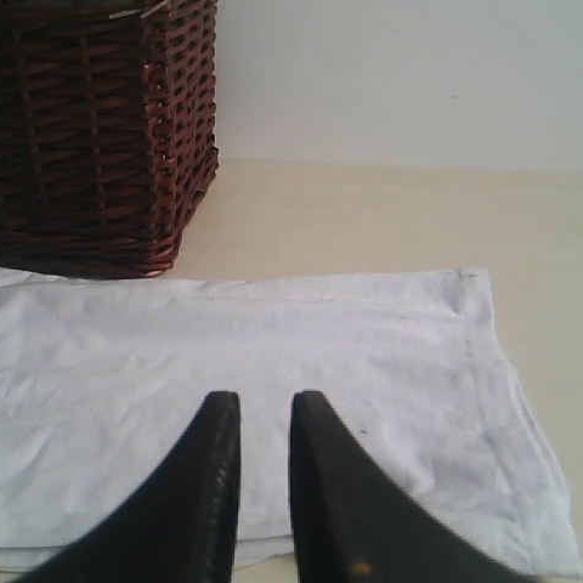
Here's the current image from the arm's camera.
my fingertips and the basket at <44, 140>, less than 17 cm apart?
No.
